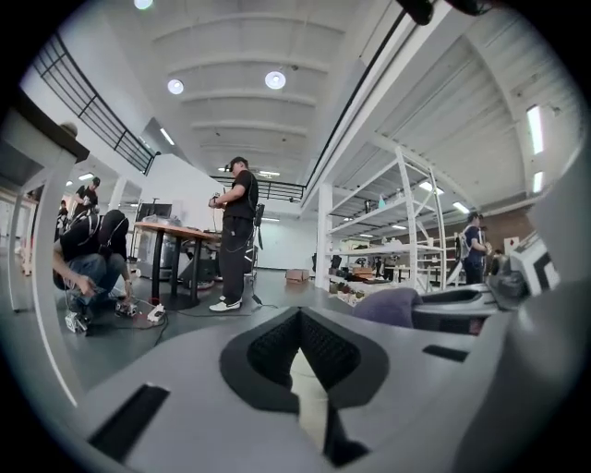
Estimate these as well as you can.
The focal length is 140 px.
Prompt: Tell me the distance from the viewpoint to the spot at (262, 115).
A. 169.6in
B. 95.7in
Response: A

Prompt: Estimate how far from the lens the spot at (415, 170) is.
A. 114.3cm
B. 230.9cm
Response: A

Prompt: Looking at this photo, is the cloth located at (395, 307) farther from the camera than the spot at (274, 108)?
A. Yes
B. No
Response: B

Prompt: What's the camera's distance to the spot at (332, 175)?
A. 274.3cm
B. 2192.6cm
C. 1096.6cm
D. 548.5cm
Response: A

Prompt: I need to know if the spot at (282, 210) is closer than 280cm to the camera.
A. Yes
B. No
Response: B

